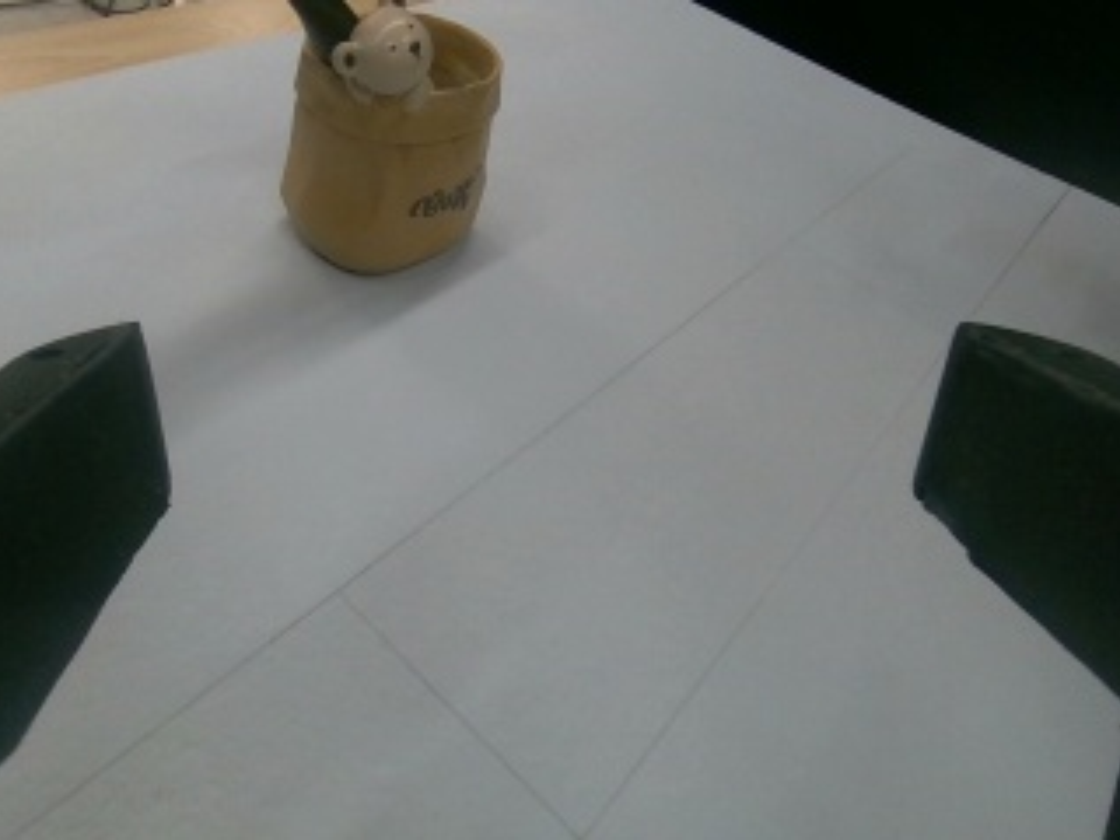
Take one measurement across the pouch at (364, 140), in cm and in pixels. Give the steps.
True size ≈ 7.2 cm
Opposite edges: (295, 132), (483, 155)
Size in the image = sqrt((483 - 295)^2 + (155 - 132)^2) = 189 px
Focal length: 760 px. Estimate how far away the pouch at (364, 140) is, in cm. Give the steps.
Depth = focal length * true size / size in the image = 760 * 7.2 / 189 = 29.0 cm
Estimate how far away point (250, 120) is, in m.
0.378
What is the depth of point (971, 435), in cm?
7.8
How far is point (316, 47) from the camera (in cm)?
25.8
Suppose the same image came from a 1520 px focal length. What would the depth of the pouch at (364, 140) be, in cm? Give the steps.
Depth = focal length * true size / size in the image = 1520 * 7.2 / 189 = 57.9 cm
